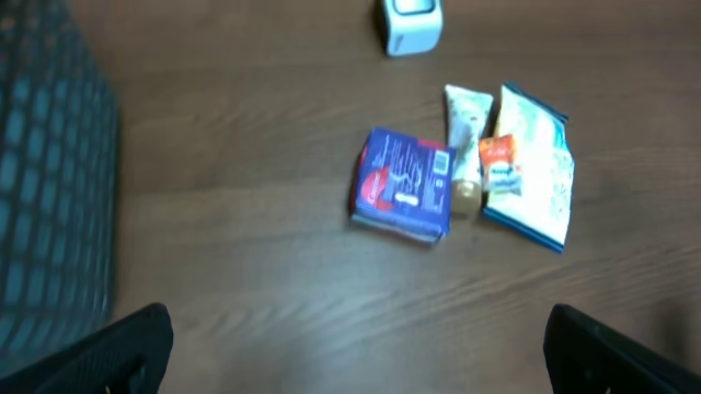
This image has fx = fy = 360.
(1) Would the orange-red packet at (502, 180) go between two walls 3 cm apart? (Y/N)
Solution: N
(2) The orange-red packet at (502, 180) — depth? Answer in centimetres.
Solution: 45.5 cm
